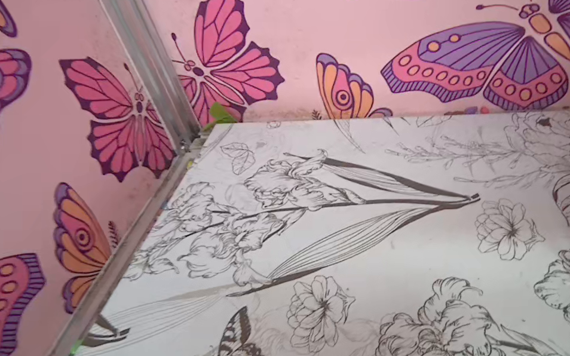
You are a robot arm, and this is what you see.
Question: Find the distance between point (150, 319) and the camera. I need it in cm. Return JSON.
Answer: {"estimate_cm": 37.2}

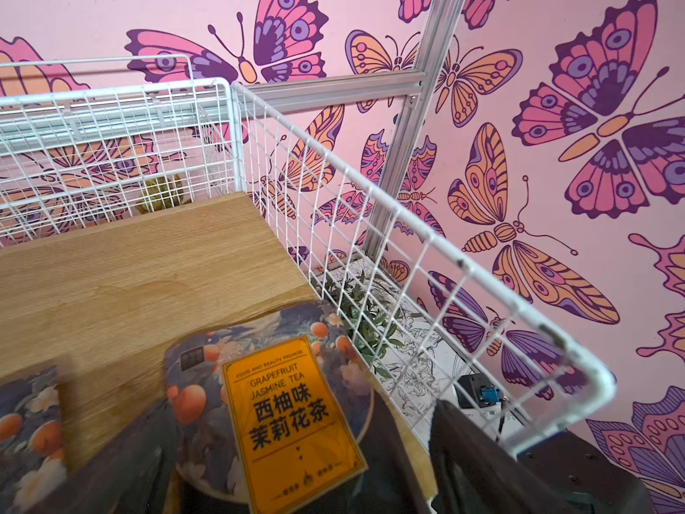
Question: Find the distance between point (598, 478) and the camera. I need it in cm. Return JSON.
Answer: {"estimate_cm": 23.5}

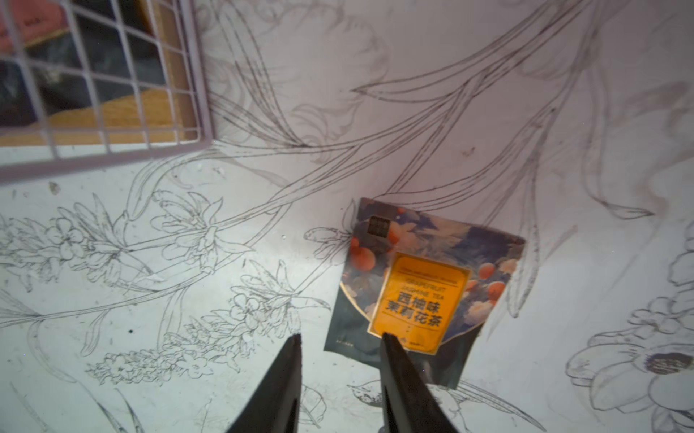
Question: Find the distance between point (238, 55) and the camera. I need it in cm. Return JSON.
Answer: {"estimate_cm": 9.9}

